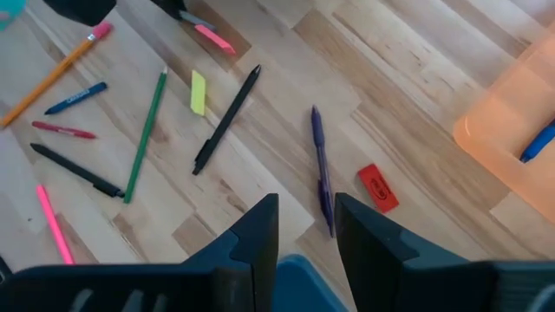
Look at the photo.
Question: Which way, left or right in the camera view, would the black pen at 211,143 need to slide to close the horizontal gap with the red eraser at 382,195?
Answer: right

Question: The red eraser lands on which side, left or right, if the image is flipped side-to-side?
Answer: left

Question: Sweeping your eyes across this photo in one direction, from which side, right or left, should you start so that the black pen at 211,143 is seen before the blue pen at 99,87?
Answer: right

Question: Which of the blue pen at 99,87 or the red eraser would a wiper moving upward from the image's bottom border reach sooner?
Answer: the red eraser

